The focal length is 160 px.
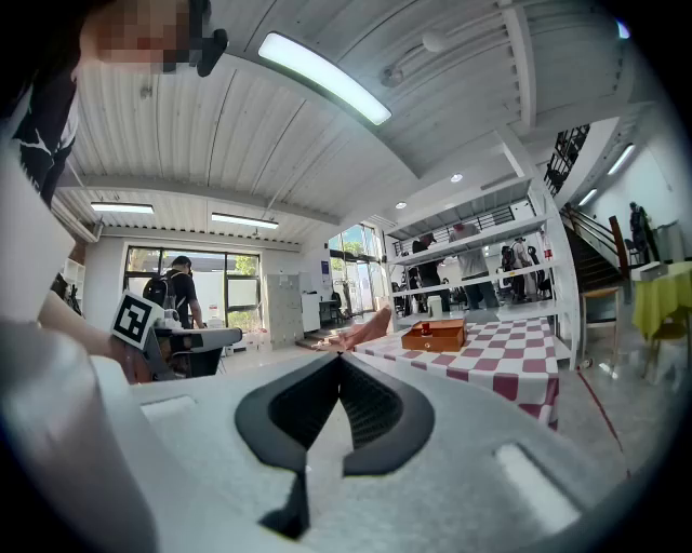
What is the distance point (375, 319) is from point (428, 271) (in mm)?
1123

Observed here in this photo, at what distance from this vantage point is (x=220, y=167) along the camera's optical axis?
5.477 feet

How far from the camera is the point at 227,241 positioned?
3.602m

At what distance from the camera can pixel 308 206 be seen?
120.08 inches

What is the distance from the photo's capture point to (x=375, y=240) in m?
7.683

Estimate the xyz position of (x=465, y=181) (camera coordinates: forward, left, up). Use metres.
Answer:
(4.904, -4.606, 3.483)

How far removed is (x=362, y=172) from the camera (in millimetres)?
2291

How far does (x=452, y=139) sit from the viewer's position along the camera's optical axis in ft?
5.354

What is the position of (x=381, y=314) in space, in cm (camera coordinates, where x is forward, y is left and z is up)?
(195.7, -45.6, -51.0)

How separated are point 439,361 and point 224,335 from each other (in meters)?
0.593

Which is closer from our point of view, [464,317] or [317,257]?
[464,317]

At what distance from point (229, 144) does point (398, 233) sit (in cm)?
248.1

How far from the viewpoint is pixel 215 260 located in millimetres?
3643

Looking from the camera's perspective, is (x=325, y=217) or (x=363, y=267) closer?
(x=325, y=217)

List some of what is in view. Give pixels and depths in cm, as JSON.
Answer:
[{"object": "bottle", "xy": [425, 325], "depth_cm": 62.4}]

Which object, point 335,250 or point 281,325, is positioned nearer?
point 281,325

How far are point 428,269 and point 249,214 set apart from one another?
11.337 feet

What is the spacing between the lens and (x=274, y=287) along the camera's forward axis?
154.22 inches
